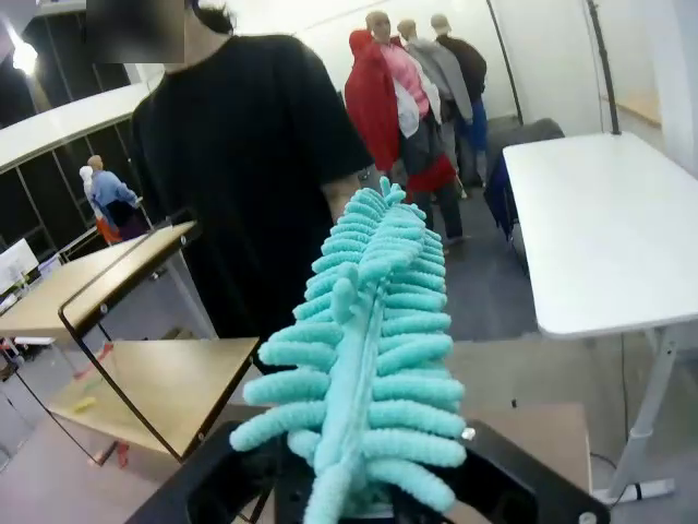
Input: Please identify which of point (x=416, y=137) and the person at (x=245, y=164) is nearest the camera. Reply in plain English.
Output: The nearer to the camera, of point (x=416, y=137) and the person at (x=245, y=164), is the person at (x=245, y=164).
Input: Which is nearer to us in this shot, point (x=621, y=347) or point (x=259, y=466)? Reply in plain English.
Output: In this photo, of point (x=621, y=347) and point (x=259, y=466), the one closer to the camera is point (x=259, y=466).
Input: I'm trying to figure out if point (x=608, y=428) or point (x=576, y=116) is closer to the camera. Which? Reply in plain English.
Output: Point (x=608, y=428) and point (x=576, y=116) differ in depth, and the closer of them is point (x=608, y=428).
